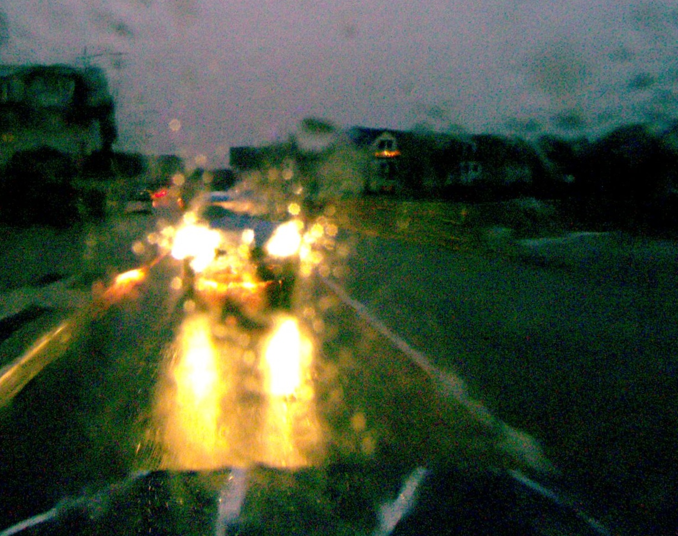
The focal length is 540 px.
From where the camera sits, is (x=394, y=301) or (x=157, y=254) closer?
(x=394, y=301)

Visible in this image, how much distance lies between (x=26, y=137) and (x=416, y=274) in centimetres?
3211

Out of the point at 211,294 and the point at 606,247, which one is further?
the point at 606,247

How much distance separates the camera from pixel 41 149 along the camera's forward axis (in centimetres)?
3278

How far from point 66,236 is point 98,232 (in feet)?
7.63

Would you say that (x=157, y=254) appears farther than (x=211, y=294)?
Yes

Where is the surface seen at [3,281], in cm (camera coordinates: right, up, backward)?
(-553, -27, -809)

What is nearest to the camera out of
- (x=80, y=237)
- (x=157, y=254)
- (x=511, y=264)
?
(x=511, y=264)

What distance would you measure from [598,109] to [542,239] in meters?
4.51

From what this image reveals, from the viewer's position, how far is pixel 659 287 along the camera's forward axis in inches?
381

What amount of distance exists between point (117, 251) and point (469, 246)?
920cm

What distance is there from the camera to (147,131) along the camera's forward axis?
4340 centimetres

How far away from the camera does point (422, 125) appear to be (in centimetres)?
6246

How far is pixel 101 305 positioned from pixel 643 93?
15947 mm

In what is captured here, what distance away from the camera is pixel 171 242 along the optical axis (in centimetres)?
1675

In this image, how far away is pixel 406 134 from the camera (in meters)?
63.3

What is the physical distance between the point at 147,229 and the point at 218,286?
599 inches

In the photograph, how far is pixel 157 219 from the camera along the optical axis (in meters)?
29.2

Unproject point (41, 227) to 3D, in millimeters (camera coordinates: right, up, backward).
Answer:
(-10663, 1364, -17608)

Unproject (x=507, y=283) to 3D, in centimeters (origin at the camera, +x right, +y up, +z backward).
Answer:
(276, -20, -1015)

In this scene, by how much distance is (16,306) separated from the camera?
6.69 metres

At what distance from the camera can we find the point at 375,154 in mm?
66639

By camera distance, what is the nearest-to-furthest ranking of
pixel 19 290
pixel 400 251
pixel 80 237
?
pixel 19 290
pixel 400 251
pixel 80 237
